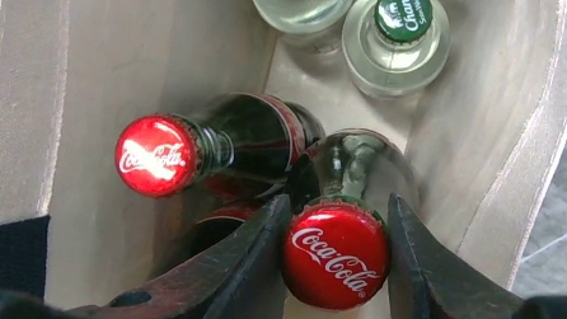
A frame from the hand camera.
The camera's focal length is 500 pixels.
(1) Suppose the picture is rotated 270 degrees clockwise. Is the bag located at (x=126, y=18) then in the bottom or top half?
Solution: Bottom
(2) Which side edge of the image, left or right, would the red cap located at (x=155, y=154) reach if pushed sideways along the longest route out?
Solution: Right
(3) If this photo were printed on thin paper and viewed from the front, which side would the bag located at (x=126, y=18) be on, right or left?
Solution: Left
